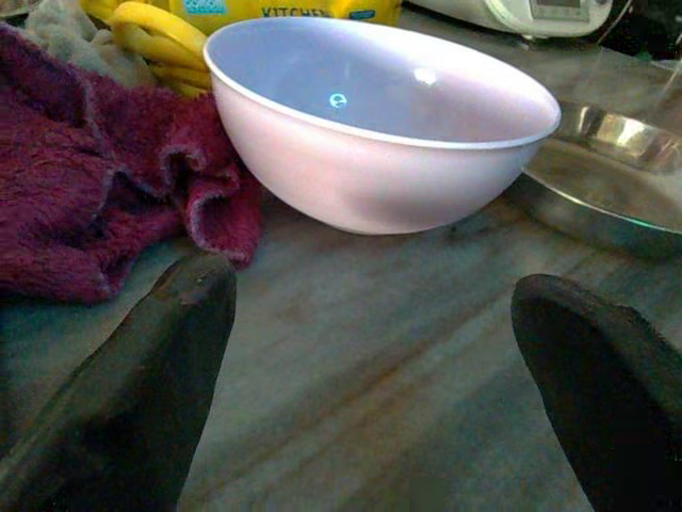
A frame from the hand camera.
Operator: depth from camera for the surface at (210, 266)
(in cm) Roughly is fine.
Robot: 8 centimetres
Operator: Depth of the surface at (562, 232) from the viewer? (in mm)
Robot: 209 millimetres
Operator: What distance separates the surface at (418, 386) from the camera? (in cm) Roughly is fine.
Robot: 13 centimetres
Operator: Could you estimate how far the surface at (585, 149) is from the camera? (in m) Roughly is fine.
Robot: 0.28 metres
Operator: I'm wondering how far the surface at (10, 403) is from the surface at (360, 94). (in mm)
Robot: 194 millimetres
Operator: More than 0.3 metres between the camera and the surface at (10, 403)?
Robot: no
